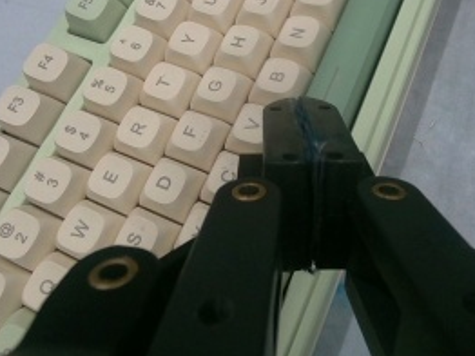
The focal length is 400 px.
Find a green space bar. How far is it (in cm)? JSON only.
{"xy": [356, 44], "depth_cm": 13.3}
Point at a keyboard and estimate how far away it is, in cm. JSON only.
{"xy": [207, 28], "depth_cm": 14.5}
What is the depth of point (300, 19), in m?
0.140
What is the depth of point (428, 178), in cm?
14.0
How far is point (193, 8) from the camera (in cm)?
14.8
